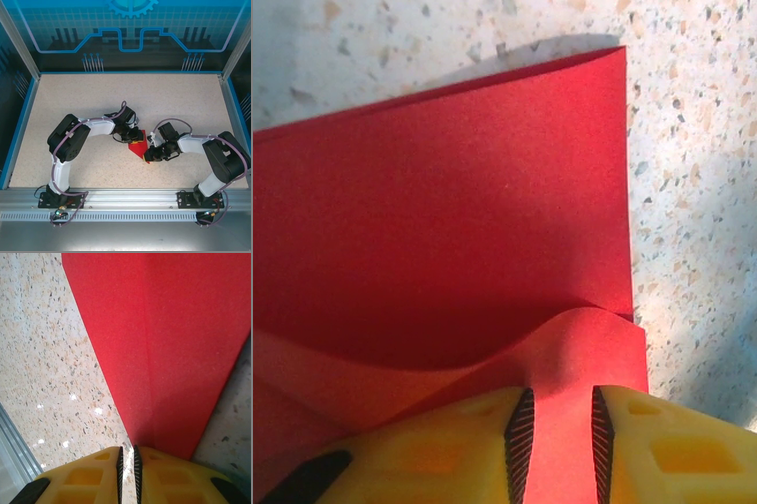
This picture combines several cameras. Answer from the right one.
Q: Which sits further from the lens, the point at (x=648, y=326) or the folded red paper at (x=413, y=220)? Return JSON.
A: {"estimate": "point at (x=648, y=326)"}
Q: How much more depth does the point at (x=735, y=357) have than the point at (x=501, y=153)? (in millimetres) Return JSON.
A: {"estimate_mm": 85}
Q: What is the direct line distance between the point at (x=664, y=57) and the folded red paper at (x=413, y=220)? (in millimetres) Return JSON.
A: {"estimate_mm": 56}
